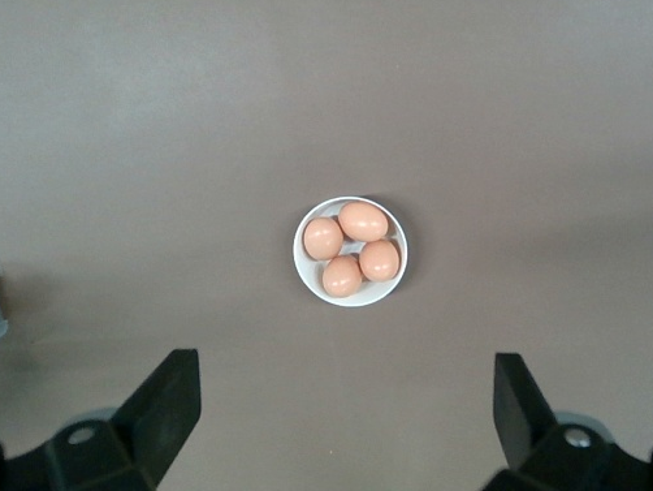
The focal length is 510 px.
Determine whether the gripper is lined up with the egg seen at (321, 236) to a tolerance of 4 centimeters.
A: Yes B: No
B
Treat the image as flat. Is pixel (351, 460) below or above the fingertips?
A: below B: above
A
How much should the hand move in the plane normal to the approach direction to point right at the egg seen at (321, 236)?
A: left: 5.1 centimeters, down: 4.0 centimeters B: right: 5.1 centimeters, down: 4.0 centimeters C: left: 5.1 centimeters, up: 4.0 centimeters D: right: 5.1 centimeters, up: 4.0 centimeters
A
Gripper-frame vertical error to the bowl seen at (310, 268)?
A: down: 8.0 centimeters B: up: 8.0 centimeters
A
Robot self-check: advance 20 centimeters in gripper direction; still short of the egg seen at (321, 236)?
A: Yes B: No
A
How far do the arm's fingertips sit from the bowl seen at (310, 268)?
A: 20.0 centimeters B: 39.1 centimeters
B
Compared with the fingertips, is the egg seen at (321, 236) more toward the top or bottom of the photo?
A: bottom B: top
B
